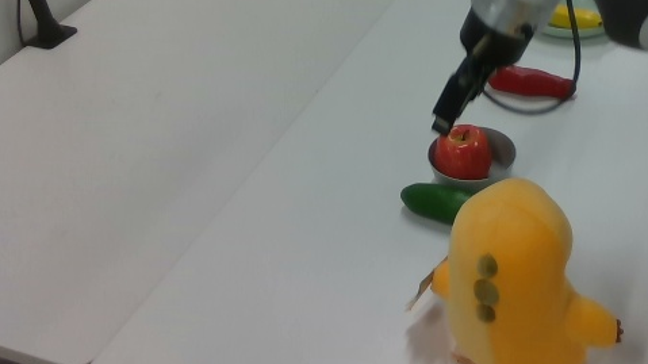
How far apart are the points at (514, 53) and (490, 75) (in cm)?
5.0
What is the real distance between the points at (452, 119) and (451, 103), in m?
0.02
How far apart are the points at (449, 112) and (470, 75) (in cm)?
5.0
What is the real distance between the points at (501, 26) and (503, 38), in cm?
2.3
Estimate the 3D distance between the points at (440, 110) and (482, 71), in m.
0.06
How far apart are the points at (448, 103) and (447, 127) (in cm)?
5.8
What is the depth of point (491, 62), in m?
0.88
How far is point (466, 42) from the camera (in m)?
0.89
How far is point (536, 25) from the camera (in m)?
0.84
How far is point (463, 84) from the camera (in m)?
0.88
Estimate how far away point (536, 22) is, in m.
0.83
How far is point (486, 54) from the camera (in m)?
0.88
